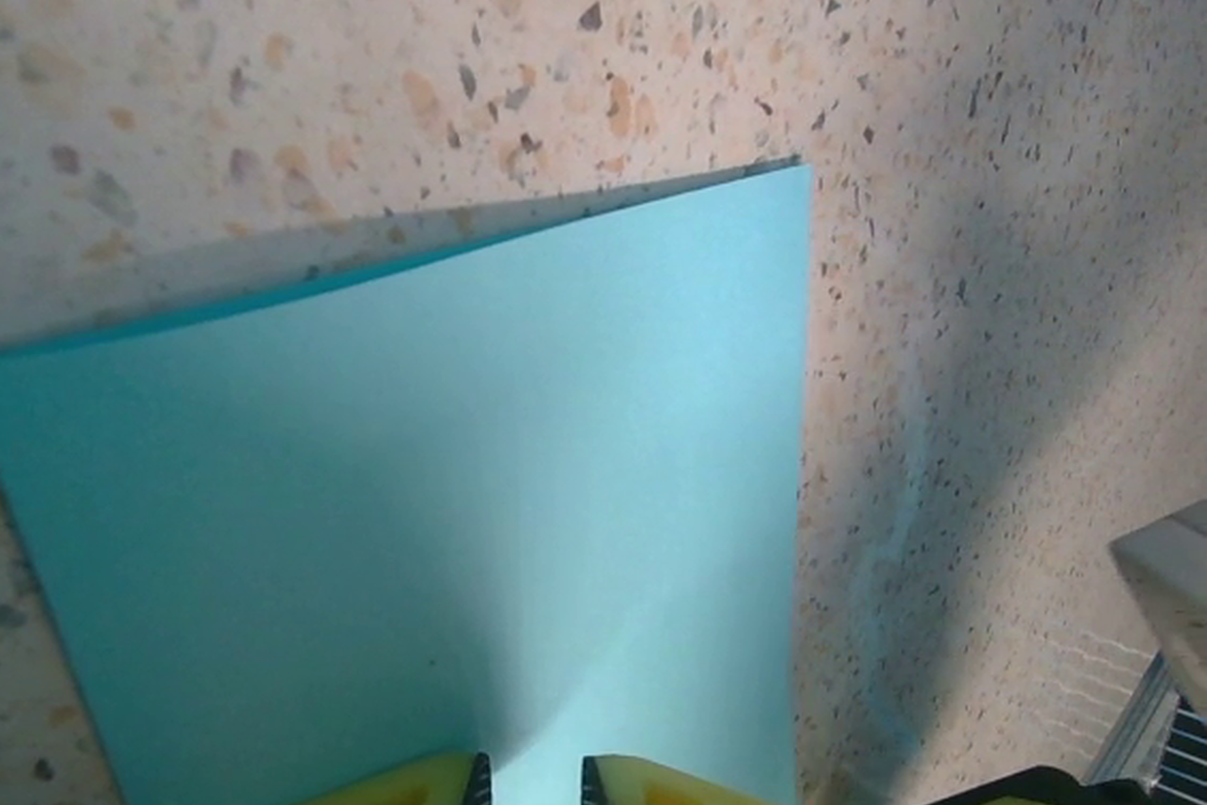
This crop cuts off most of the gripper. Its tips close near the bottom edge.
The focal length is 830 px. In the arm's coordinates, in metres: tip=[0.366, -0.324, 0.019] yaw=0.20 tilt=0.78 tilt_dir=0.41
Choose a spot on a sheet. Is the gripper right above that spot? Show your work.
Sheet: at (417, 492)
Spot straight below the gripper: (498, 770)
Offset right in the image ≈ -0.010 m
Offset up in the image ≈ 0.037 m
Image right, in the arm's axes = (cos(yaw), sin(yaw)) = (cos(0.20), sin(0.20)) = (0.980, 0.199)
Image up, in the arm's axes = (-sin(yaw), cos(yaw)) = (-0.199, 0.980)
Move = offset right · image right + offset up · image up = -0.010 · (0.980, 0.199) + 0.037 · (-0.199, 0.980) = (-0.017, 0.034) m
Goal = tip + move = (0.366, -0.324) + (-0.017, 0.034) = (0.349, -0.290) m
Length of the move = √((-0.017)² + 0.034²) = 0.038 m
Lined up (within 0.02 m)? 0.038 ≥ 0.02, so no
